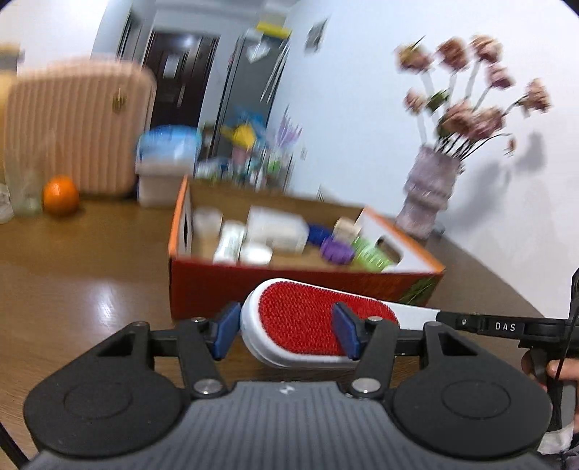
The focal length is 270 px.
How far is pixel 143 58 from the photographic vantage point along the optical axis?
3.13m

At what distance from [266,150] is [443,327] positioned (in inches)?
82.62

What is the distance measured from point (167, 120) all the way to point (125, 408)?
15.476 feet

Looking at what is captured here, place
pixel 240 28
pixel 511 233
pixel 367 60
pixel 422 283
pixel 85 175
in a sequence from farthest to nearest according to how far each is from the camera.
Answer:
pixel 240 28 > pixel 367 60 > pixel 511 233 > pixel 85 175 > pixel 422 283

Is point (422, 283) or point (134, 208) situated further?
point (134, 208)

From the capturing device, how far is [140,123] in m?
0.36

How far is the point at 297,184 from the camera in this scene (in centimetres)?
192.5

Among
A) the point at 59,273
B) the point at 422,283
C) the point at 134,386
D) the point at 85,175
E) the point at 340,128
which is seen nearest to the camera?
the point at 134,386

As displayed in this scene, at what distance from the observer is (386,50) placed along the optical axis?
1.05 meters

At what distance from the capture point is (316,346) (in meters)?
0.13

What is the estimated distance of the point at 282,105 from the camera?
2407mm

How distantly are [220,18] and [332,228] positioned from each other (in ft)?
15.25

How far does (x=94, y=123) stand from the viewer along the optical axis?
31.6 centimetres

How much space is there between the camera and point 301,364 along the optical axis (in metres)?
0.12

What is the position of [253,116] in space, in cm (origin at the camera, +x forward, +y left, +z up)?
(239.9, 34.0, 119.7)

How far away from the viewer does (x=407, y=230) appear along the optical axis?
2.168 ft

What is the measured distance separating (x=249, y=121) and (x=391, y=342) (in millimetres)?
2592

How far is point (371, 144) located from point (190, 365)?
4.281 feet

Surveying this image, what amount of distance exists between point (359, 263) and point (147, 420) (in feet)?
1.32

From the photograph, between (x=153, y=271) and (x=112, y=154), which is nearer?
(x=153, y=271)

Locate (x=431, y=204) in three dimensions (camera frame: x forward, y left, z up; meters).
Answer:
(0.607, -0.356, 0.092)

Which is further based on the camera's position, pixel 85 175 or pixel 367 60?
pixel 367 60

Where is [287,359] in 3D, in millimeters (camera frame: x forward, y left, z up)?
(119, 1, -56)
